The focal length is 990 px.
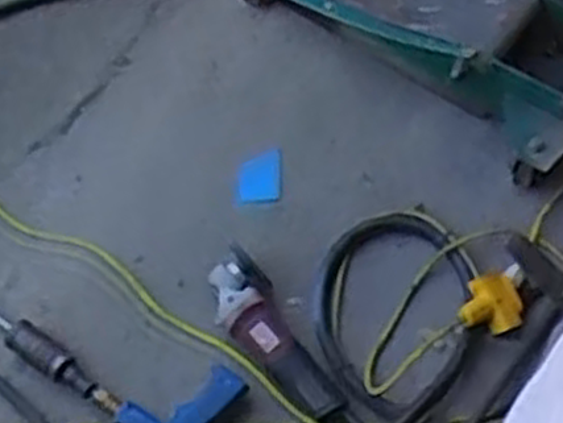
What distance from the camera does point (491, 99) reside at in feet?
4.835

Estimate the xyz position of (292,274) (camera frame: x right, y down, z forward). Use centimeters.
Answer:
(1.6, 9.2, 144.2)

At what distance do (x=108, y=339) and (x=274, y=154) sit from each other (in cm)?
38.3

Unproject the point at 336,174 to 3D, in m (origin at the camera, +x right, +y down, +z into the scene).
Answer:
(0.086, -0.057, 1.528)

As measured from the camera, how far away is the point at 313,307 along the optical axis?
4.654ft

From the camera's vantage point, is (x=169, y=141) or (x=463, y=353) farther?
(x=169, y=141)

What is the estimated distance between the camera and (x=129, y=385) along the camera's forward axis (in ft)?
4.571

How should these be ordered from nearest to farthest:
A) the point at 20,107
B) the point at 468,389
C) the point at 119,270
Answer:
the point at 468,389 → the point at 119,270 → the point at 20,107

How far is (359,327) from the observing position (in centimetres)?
139.6

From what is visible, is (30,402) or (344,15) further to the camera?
(344,15)

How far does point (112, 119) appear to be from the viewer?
5.339ft

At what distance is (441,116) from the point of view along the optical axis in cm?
158.0

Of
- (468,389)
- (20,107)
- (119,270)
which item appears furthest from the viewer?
(20,107)

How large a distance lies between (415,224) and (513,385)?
28.0 centimetres

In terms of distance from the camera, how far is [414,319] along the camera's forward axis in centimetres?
140.2

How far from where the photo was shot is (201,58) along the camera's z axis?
1675 mm

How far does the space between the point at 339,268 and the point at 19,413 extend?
49.1cm

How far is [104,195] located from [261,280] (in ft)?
0.964

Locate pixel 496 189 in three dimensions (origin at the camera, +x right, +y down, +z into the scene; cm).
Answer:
(33.0, -3.4, 150.1)

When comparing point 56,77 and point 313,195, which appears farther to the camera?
point 56,77

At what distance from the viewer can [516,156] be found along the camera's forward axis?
1.451 m

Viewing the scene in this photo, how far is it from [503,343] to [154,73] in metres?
0.731
